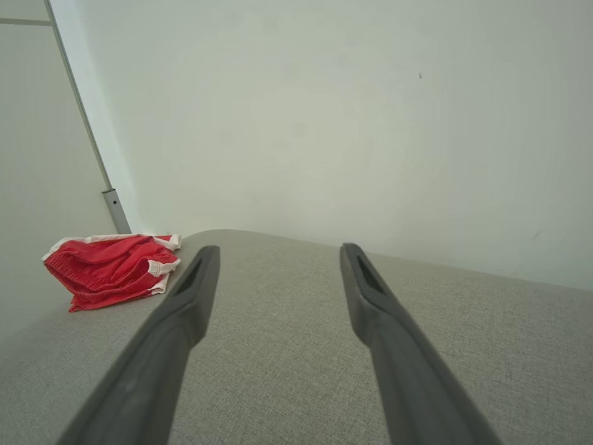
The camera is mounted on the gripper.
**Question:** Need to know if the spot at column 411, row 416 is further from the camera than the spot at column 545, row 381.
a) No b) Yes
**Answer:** a) No

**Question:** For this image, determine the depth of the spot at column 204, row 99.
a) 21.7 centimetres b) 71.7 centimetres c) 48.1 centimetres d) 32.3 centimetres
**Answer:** b) 71.7 centimetres

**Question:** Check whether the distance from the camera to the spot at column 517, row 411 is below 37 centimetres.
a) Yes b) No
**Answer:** a) Yes

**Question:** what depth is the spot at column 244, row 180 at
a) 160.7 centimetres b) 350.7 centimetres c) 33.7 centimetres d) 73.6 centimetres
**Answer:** d) 73.6 centimetres

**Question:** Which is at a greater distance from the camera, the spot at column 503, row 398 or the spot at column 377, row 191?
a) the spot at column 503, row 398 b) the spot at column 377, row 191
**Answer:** b) the spot at column 377, row 191

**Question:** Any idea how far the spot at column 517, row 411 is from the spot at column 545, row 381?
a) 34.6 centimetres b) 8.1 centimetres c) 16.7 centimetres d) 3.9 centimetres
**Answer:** d) 3.9 centimetres

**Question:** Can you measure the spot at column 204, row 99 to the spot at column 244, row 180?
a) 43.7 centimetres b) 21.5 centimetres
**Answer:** b) 21.5 centimetres

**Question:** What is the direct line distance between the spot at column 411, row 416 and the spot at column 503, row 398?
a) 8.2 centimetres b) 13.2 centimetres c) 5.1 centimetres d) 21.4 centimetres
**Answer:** d) 21.4 centimetres

